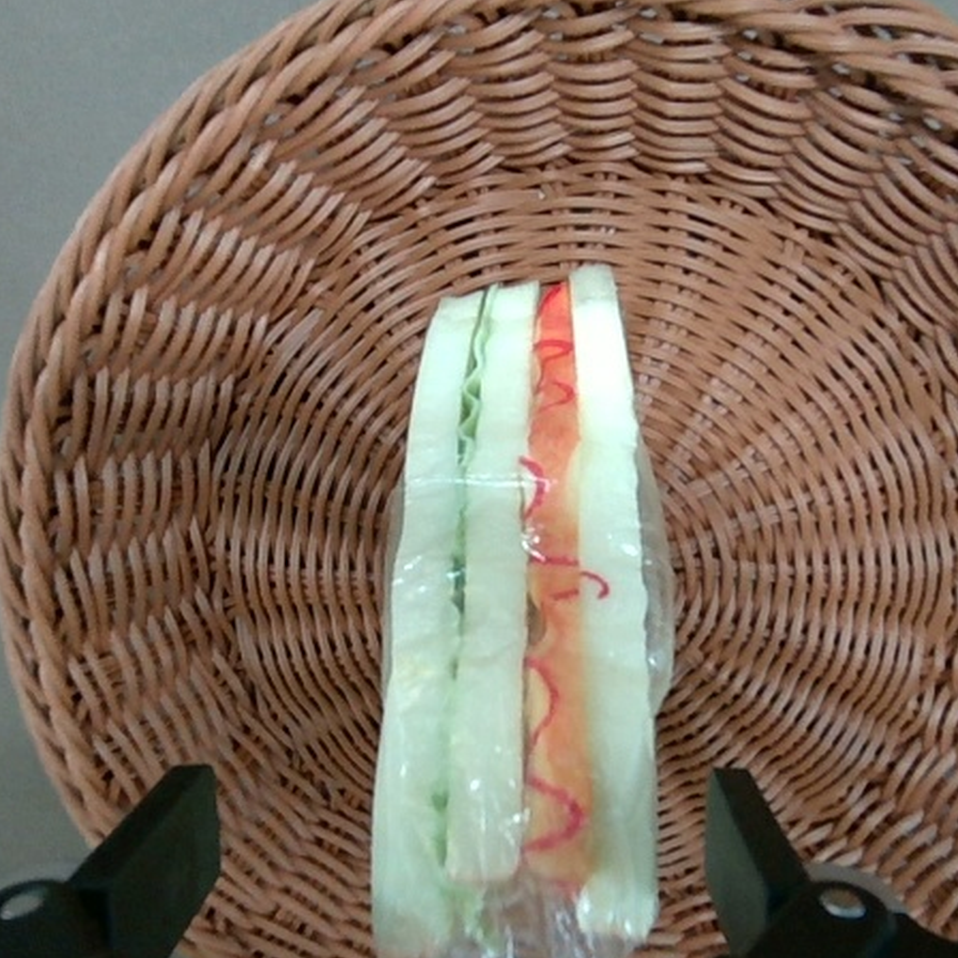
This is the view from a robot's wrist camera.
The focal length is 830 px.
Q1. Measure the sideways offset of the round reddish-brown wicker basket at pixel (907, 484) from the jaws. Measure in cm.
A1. right by 11.6

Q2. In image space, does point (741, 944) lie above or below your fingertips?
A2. below

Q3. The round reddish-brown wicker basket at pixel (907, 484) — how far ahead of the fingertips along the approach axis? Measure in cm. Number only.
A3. 7.2

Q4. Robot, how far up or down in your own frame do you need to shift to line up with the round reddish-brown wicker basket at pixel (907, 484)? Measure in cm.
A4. up by 5.0

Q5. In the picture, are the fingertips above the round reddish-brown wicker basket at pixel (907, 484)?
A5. no

